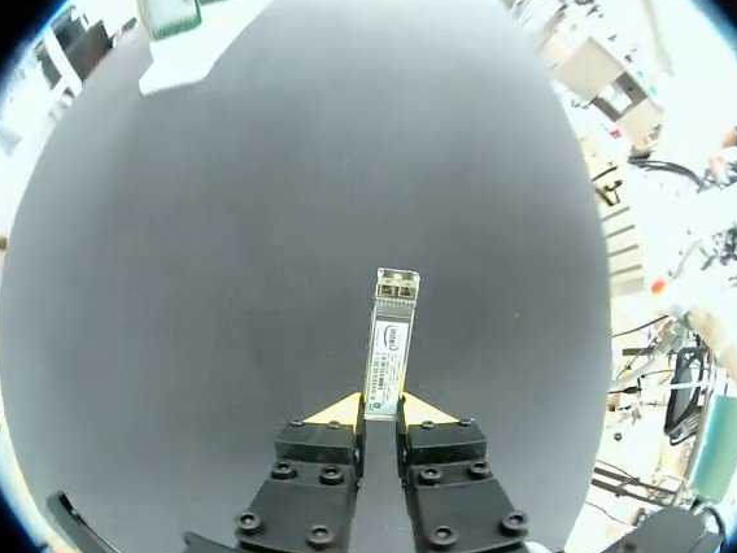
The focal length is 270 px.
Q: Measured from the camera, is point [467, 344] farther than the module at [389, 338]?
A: Yes.
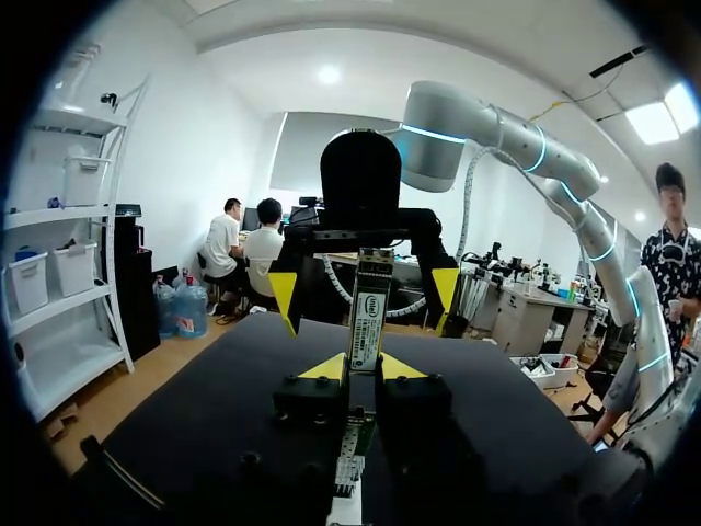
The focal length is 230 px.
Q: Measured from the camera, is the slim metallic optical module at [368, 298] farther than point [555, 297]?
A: No.
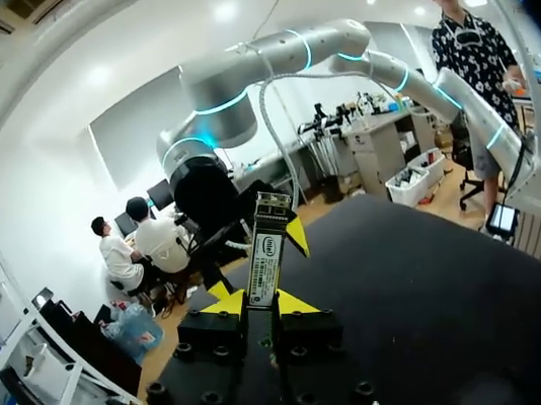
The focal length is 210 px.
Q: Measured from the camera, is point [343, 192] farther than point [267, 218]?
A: Yes.
